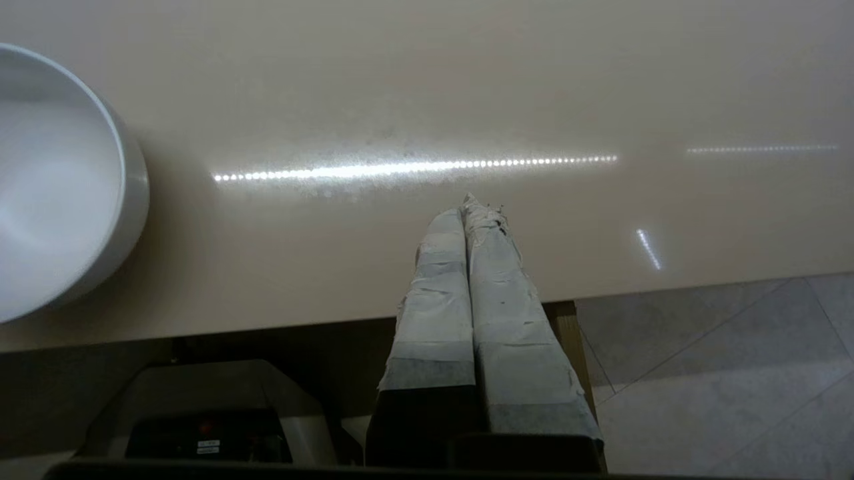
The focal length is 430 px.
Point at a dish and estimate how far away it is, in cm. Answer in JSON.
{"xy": [54, 186], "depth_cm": 21.8}
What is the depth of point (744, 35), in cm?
30.0
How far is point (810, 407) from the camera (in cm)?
130.7
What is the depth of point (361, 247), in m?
0.249
